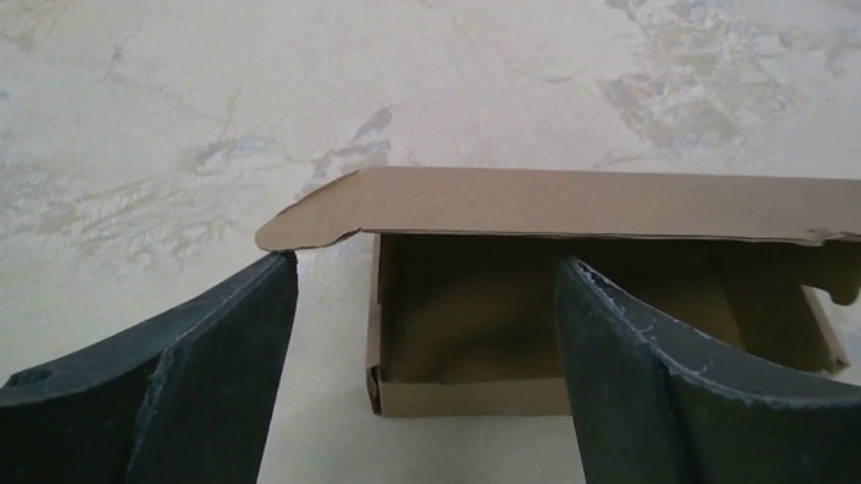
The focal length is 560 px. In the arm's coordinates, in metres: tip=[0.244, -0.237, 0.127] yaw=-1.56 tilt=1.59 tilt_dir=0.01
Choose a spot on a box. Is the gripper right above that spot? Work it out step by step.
Box: at (729, 255)
Where the gripper would land: (424, 267)
Error right in the picture ≈ 0.154 m
Error up in the picture ≈ 0.078 m
Picture right, in the arm's axes = (cos(yaw), sin(yaw)) = (cos(-1.56), sin(-1.56)) = (0.011, -1.000)
Picture up, in the arm's axes = (-sin(yaw), cos(yaw)) = (1.000, 0.011)
Move = error right × picture right + error up × picture up = 0.154 × (0.011, -1.000) + 0.078 × (1.000, 0.011) = (0.080, -0.153) m
Goal = tip + move = (0.244, -0.237) + (0.080, -0.153) = (0.324, -0.390) m
Distance to move = √(0.080² + (-0.153)²) = 0.173 m
Lined up (within 0.02 m)? 0.173 ≥ 0.02, so no
